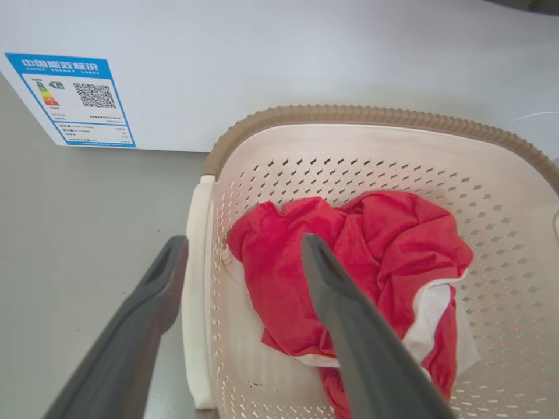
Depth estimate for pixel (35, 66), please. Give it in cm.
From where the picture was taken, pixel (35, 66) is about 18.0 cm away.
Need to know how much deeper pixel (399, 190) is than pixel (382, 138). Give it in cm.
Along the optical axis, pixel (399, 190) is offset behind pixel (382, 138) by 5.8 cm.
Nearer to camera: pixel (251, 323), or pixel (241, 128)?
Between pixel (251, 323) and pixel (241, 128), the one more in the foreground is pixel (241, 128).
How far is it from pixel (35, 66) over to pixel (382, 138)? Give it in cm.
Pixel (35, 66) and pixel (382, 138) are 25.9 cm apart.
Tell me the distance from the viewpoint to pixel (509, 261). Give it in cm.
The depth at pixel (509, 261) is 27.6 cm.
